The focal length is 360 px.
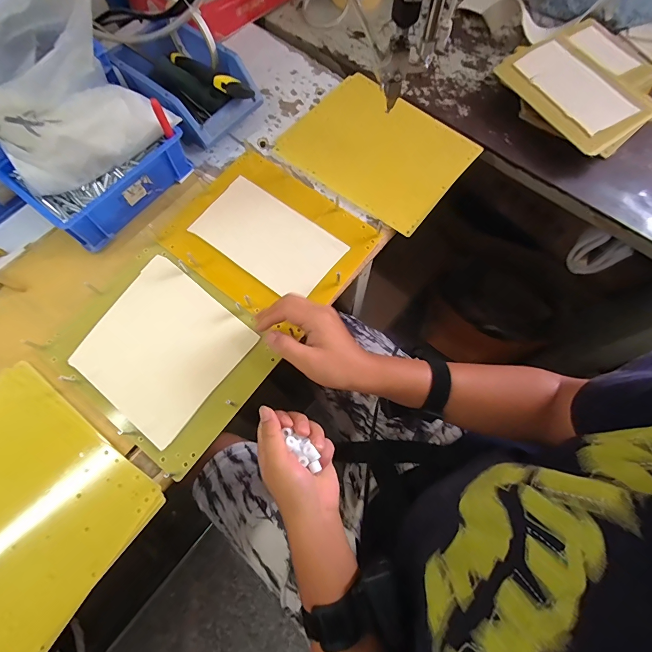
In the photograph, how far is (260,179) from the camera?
511mm

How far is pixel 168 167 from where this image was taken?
1.605 ft

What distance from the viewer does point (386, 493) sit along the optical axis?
0.463m

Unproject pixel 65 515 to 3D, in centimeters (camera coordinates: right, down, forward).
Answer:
(-26.9, 19.6, 36.8)

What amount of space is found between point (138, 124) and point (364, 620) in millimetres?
596

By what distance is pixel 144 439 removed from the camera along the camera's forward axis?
398 mm

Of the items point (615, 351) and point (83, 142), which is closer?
point (83, 142)

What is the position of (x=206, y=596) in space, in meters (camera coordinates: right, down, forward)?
(-0.336, 0.760, 1.004)

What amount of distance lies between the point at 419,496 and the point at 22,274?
0.579 meters

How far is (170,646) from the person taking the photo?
36.84 inches

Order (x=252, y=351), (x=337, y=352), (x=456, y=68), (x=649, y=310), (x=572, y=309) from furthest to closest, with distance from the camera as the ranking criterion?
(x=572, y=309), (x=649, y=310), (x=456, y=68), (x=252, y=351), (x=337, y=352)

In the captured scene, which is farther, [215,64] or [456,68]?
[456,68]

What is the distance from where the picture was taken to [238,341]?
434 millimetres

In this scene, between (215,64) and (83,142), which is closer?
(83,142)

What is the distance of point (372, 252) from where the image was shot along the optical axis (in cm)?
48.5

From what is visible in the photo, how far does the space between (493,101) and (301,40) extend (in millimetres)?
346

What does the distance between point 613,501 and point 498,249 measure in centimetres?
85.3

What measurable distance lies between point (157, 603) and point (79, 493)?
32.96 inches

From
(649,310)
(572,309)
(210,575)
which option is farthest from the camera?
(210,575)

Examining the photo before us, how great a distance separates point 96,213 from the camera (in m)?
0.439

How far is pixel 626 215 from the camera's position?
513mm

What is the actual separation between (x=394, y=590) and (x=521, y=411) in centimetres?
21.6

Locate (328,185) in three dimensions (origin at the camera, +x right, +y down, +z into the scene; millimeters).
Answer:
(3, -203, 514)
